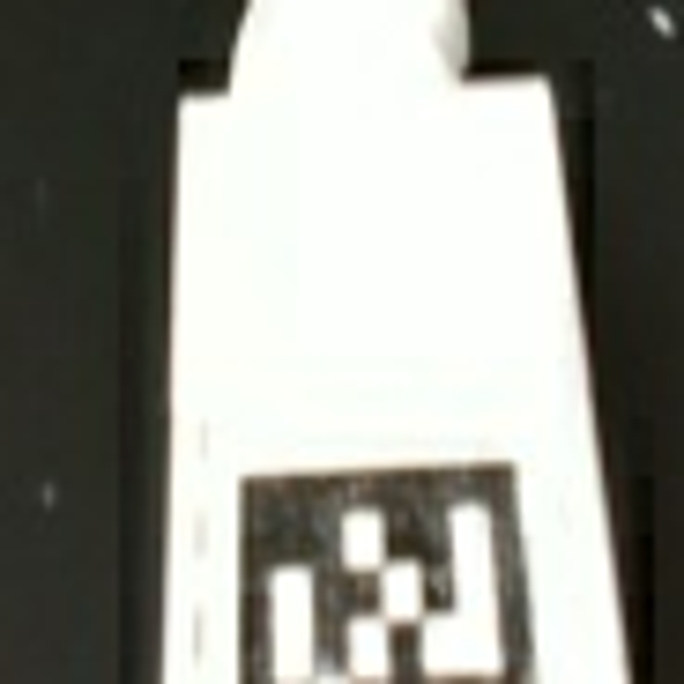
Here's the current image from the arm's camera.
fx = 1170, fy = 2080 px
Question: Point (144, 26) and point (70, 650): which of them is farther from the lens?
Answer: Point (144, 26) is more distant.

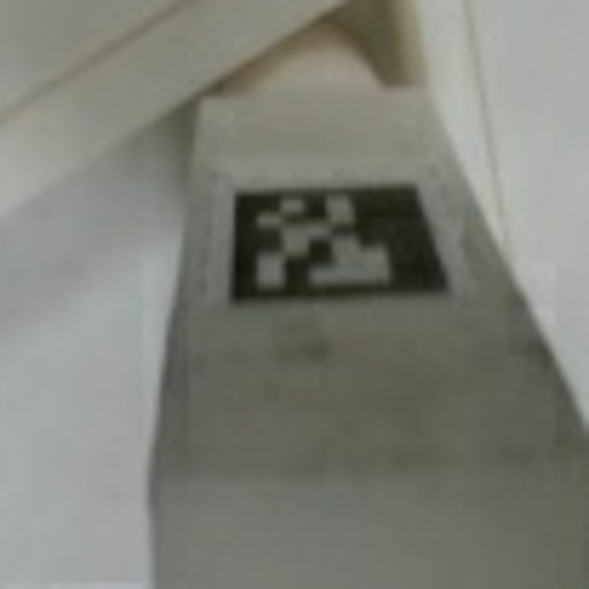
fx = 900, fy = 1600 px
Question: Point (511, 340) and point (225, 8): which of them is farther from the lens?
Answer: Point (225, 8) is more distant.

